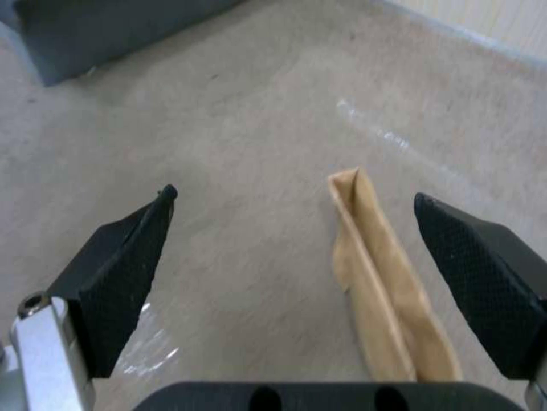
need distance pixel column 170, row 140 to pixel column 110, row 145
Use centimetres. I get 8.4cm.
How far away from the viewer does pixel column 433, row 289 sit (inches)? 11.2in or so.
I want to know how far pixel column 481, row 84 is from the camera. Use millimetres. 504mm.
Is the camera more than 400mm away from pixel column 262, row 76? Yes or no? yes
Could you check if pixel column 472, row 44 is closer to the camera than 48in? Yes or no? yes
